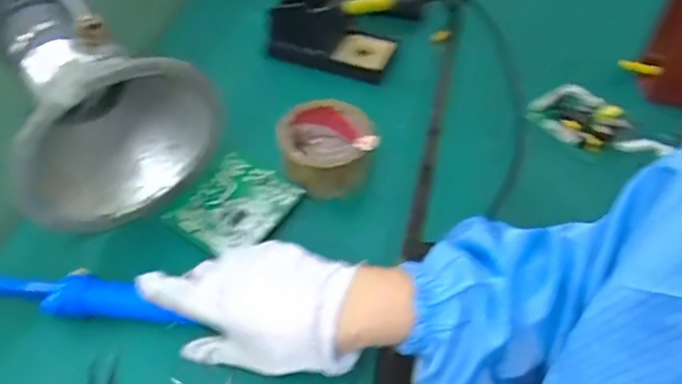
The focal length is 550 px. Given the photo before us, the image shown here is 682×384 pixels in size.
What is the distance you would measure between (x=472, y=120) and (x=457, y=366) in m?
0.356

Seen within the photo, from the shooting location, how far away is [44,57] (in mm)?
454

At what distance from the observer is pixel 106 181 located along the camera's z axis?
49.7cm

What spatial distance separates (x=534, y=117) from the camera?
64.5 cm

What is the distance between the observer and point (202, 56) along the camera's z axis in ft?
2.295

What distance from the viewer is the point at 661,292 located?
0.860 feet

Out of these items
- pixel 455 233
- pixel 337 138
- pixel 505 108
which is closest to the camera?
pixel 455 233

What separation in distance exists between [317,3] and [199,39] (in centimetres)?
15.7

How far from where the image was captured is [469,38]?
0.581 metres

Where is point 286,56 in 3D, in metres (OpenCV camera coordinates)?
(-0.067, -0.167, 0.678)

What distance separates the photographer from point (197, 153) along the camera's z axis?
0.493 metres

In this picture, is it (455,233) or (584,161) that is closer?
(455,233)

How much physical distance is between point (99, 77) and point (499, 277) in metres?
0.307

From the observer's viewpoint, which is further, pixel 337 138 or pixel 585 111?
pixel 585 111

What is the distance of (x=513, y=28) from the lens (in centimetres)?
103.3

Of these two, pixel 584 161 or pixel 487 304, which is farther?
pixel 584 161

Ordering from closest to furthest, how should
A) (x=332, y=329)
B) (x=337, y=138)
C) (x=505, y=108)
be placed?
(x=332, y=329) < (x=337, y=138) < (x=505, y=108)

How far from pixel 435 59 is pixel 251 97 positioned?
235mm

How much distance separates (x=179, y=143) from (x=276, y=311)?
0.208m

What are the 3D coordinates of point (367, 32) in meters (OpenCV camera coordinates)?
(0.033, -0.202, 0.702)

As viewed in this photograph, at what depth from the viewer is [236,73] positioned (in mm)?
698

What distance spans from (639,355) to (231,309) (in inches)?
9.46

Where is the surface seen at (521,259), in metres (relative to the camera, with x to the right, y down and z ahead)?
(0.123, 0.046, 0.379)
